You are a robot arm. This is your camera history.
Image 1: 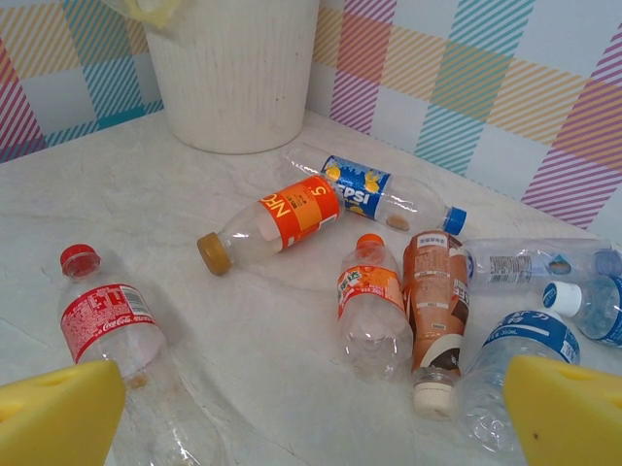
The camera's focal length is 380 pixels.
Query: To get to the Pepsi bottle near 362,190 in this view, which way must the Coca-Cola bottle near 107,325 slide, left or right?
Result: right
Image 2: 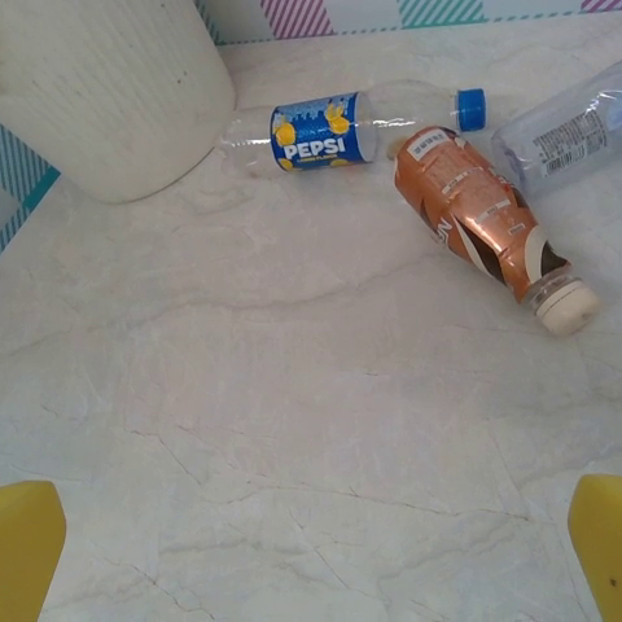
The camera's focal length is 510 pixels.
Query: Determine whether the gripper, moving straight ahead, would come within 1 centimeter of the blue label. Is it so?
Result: No
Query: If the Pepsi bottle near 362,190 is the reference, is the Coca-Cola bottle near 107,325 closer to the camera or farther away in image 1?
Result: closer
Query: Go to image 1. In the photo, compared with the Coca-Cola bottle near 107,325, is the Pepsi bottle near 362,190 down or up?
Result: up
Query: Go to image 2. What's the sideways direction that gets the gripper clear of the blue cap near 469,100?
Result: left
